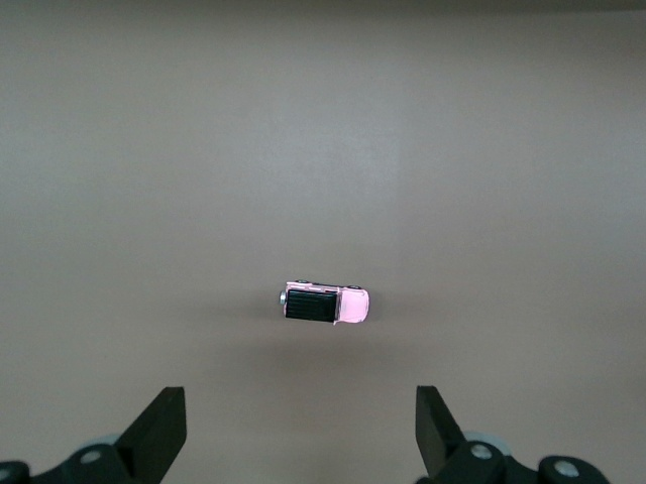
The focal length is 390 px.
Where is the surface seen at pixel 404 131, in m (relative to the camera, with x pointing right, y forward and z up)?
(0.118, 0.590, 0.174)

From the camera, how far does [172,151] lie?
59.2cm

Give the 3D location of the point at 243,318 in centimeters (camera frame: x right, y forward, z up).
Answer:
(-12.9, 61.2, -11.2)

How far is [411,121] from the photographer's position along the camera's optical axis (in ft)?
1.932

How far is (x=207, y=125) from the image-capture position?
1.932ft

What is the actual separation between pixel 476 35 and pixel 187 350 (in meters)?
0.654

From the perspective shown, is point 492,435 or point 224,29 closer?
point 224,29

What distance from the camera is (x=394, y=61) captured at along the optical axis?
1.908 ft

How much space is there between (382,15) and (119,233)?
517mm

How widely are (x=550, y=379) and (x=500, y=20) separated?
1.835 feet

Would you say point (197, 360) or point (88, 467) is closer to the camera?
point (88, 467)

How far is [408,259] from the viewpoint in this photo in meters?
0.605

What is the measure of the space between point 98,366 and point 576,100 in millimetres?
848

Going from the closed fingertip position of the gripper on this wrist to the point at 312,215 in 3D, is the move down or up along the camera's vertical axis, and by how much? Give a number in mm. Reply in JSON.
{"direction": "up", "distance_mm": 110}

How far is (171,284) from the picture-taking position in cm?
60.8

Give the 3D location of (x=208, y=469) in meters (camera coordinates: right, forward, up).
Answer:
(-0.190, 0.628, -0.361)

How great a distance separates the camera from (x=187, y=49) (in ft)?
1.903

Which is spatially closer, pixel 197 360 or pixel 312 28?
pixel 312 28

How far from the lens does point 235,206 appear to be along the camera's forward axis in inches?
23.58

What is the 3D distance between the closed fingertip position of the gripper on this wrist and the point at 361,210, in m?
0.455

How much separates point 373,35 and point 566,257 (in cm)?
45.0

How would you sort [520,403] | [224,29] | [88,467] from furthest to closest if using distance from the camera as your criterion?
[520,403] > [224,29] > [88,467]

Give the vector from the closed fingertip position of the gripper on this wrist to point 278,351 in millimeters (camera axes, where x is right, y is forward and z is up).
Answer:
(-65, 451, -103)

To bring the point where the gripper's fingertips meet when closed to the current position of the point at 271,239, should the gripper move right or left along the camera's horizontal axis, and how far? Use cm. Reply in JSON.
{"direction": "left", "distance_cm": 7.4}

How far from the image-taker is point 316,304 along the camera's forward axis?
0.561 m

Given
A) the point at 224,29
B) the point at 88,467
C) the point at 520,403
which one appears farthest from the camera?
the point at 520,403

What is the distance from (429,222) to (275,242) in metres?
0.239
